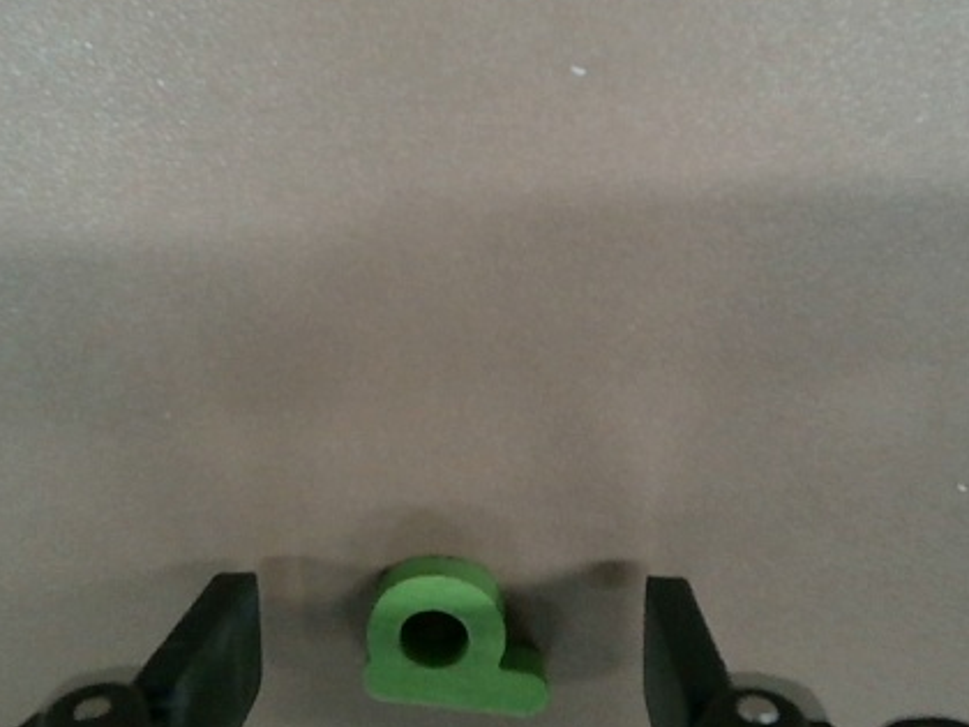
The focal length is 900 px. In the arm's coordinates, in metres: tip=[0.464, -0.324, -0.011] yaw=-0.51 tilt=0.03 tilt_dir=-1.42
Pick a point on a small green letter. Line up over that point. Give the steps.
Small green letter: pixel (448, 635)
Going straight down, the gripper lands at: (449, 645)
Error right in the image ≈ 0.001 m
Error up in the image ≈ 0.005 m
Image right, in the arm's axes = (cos(yaw), sin(yaw)) = (cos(-0.51), sin(-0.51)) = (0.873, -0.488)
Image up, in the arm's axes = (-sin(yaw), cos(yaw)) = (0.488, 0.873)
Move = error right * image right + error up * image up = 0.001 * (0.873, -0.488) + 0.005 * (0.488, 0.873) = (0.003, 0.004) m
New position = tip + move = (0.464, -0.324) + (0.003, 0.004) = (0.467, -0.320) m
Length of the move = sqrt(0.003^2 + 0.004^2) = 0.005 m
Lined up before the move (within 0.02 m)? 0.005 < 0.02, so yes
